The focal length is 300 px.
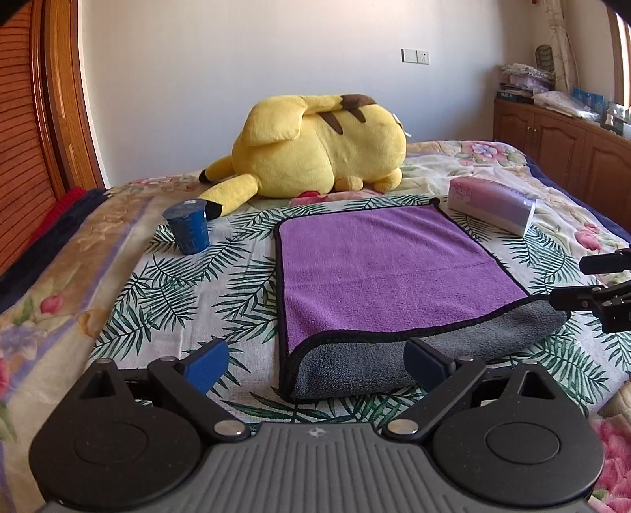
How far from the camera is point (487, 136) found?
157.2 cm

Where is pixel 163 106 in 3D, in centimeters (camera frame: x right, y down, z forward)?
(-87.1, -93.5, 127.6)

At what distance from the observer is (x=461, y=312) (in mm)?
275

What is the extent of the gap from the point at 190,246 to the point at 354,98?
46.9cm

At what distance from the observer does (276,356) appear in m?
0.25

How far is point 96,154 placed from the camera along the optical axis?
1.29 metres

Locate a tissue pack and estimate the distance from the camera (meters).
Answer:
(493, 203), 0.421 meters

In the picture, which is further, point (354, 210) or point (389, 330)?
point (354, 210)

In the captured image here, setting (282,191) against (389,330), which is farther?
(282,191)

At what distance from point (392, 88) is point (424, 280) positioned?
153.5cm

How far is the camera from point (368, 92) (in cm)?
140.4

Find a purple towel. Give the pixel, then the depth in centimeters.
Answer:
(387,268), 34.5 centimeters

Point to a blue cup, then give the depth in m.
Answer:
[187,225], 0.384 m

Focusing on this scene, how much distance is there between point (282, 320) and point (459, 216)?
1.213ft

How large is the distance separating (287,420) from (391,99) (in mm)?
1715

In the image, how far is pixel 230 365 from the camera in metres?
0.23

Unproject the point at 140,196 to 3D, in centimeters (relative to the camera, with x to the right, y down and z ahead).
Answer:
(-46.5, -20.1, 64.7)

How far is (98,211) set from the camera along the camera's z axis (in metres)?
0.56

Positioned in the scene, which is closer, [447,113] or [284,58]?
[284,58]

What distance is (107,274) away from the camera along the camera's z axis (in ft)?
1.28

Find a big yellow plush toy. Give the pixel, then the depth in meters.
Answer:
(316, 154), 0.569 meters
